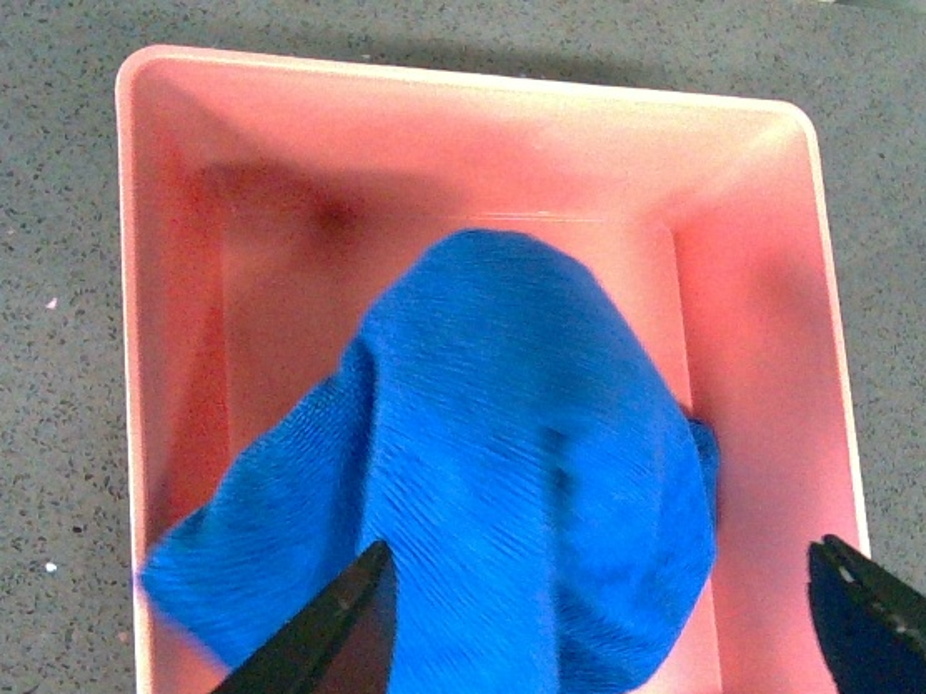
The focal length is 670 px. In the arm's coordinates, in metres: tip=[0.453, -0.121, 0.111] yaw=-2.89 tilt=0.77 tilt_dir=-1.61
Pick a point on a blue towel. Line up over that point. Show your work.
Blue towel: pixel (518, 483)
Going straight down, the gripper lands at: (474, 550)
Error right in the picture ≈ 0.012 m
Error up in the picture ≈ 0.019 m
Picture right, in the arm's axes = (cos(yaw), sin(yaw)) = (cos(-2.89), sin(-2.89)) = (-0.969, -0.249)
Picture up, in the arm's axes = (-sin(yaw), cos(yaw)) = (0.249, -0.969)
Move = error right * picture right + error up * picture up = 0.012 * (-0.969, -0.249) + 0.019 * (0.249, -0.969) = (-0.007, -0.021) m
Goal = tip + move = (0.453, -0.121) + (-0.007, -0.021) = (0.446, -0.142) m
Length of the move = sqrt((-0.007)^2 + (-0.021)^2) = 0.022 m
Lined up before moving (within 0.02 m)? 0.022 >= 0.02, so no
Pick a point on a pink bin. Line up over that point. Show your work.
Pink bin: pixel (452, 135)
Going straight down, the gripper lands at: (474, 550)
Error right in the picture ≈ -0.007 m
Error up in the picture ≈ 0.155 m
Picture right, in the arm's axes = (cos(yaw), sin(yaw)) = (cos(-2.89), sin(-2.89)) = (-0.969, -0.249)
Picture up, in the arm's axes = (-sin(yaw), cos(yaw)) = (0.249, -0.969)
Move = error right * picture right + error up * picture up = -0.007 * (-0.969, -0.249) + 0.155 * (0.249, -0.969) = (0.045, -0.148) m
Goal = tip + move = (0.453, -0.121) + (0.045, -0.148) = (0.498, -0.269) m
Length of the move = sqrt(0.045^2 + (-0.148)^2) = 0.155 m
Lined up before moving (within 0.02 m)? 0.155 >= 0.02, so no
